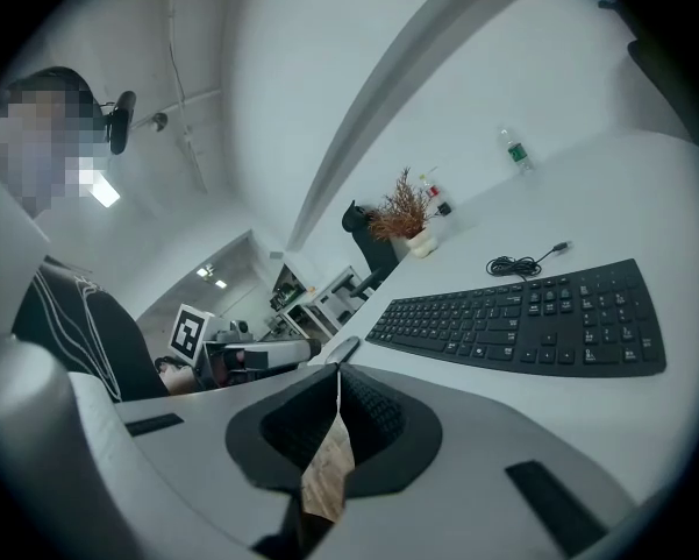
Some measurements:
- Point to a pale pot, then give the depth in meters.
- x=422, y=245, 0.57 m
- Looking at this photo, what's the depth of the point at x=337, y=263 (meters)?
- 2.09 m
- Tell me how far into the scene the point at x=392, y=434 sits, measured from the camera. Answer in meters.
- 0.06 m
